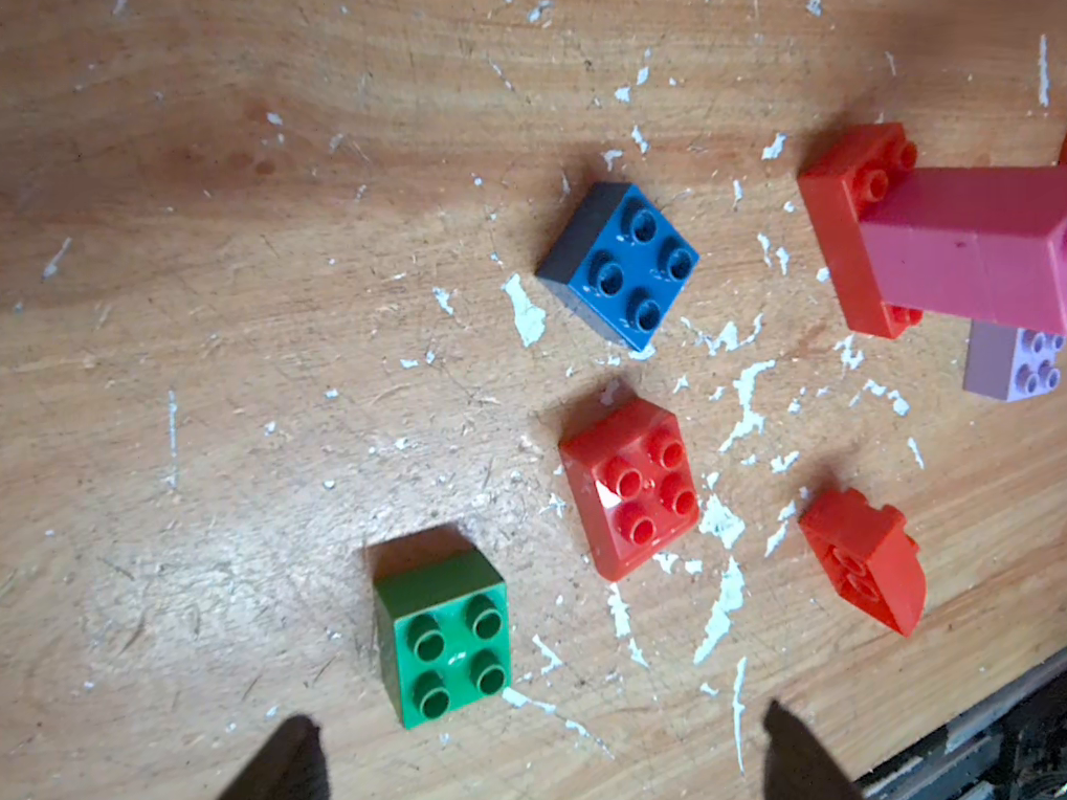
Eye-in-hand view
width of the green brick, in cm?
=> 3.4 cm
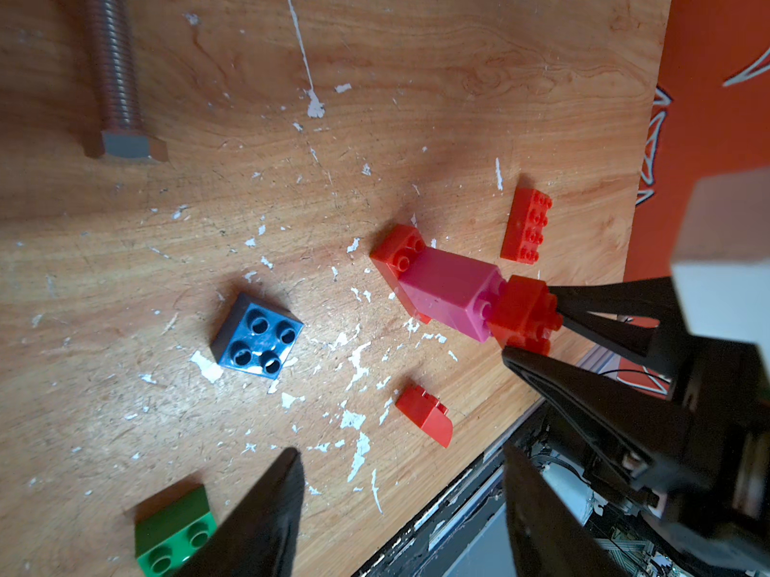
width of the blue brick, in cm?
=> 3.5 cm
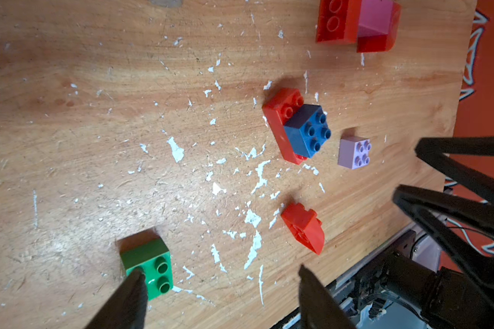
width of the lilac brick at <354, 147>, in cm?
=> 3.6 cm
